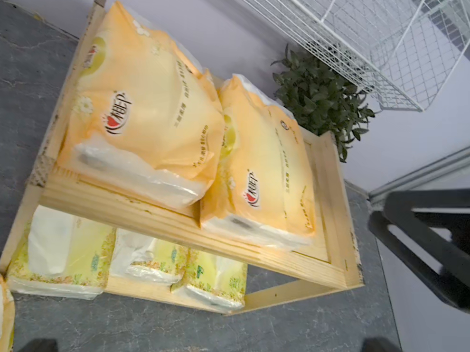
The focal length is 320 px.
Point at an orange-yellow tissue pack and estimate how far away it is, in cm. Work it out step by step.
Location: (146, 119)
Opposite edges: (78, 79), (222, 136)
Size in pixels = sqrt((222 - 78)^2 + (136 - 79)^2) = 155 px
True size: about 10.5 cm
Distance = focal length * true size / size in pixels = 320 * 10.5 / 155 = 21.7 cm
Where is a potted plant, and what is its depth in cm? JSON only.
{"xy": [327, 99], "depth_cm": 49.4}
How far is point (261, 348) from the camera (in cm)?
49.4
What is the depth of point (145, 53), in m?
0.230
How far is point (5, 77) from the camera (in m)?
0.441
